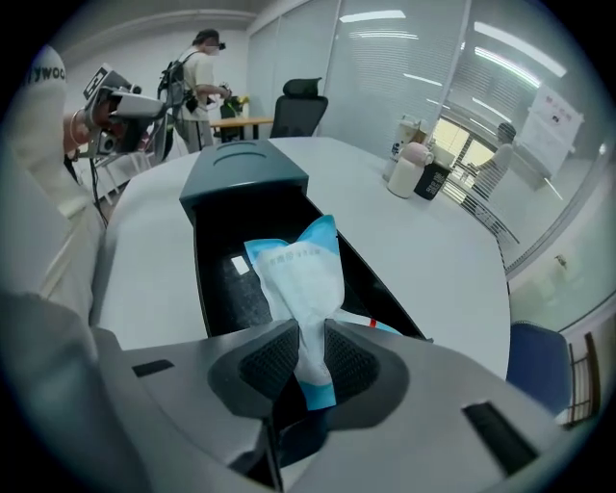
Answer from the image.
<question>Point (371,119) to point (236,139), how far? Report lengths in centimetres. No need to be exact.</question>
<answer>176</answer>
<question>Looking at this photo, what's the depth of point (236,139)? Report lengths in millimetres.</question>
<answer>1625</answer>
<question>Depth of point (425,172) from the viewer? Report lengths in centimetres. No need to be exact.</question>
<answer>33</answer>
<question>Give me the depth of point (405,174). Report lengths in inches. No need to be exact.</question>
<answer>11</answer>
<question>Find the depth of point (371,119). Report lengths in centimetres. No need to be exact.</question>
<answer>90</answer>
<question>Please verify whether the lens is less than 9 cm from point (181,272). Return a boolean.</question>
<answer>False</answer>
